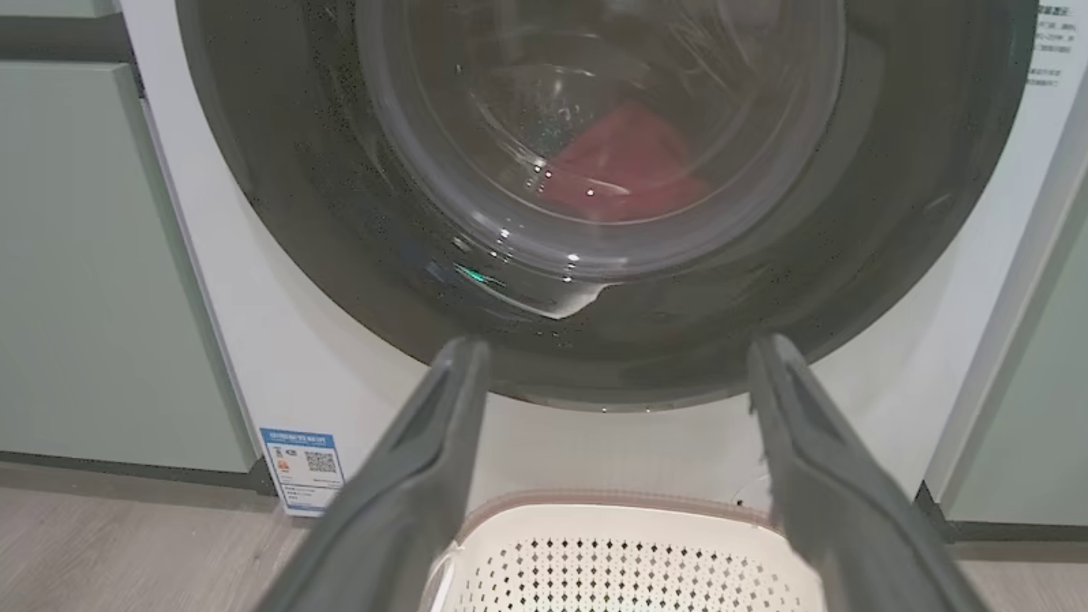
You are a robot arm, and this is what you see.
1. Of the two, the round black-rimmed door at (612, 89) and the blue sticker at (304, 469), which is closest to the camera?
the round black-rimmed door
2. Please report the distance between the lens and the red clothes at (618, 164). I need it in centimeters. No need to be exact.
47 cm
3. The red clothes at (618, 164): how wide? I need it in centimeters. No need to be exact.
10 cm
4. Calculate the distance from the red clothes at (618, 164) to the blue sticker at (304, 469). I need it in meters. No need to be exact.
0.42 m
